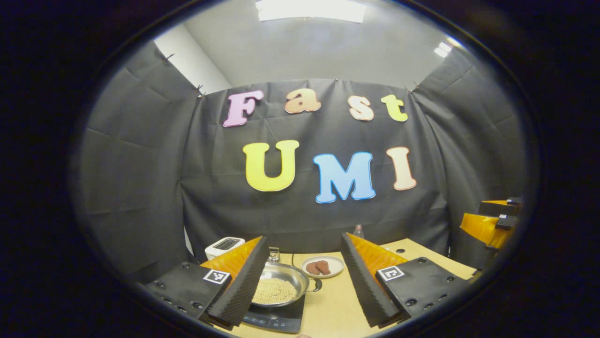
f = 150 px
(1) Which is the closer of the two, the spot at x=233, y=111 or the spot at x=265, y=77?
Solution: spot at x=233, y=111
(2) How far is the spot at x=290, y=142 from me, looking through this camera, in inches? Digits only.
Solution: 36.1
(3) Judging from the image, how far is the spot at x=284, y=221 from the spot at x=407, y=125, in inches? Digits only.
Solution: 47.8
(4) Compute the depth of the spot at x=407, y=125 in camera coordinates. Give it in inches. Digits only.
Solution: 36.0
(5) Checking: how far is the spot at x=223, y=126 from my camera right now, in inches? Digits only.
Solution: 37.9
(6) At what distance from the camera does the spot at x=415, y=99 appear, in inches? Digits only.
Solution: 35.1
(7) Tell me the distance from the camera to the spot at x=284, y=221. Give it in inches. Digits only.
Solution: 33.7
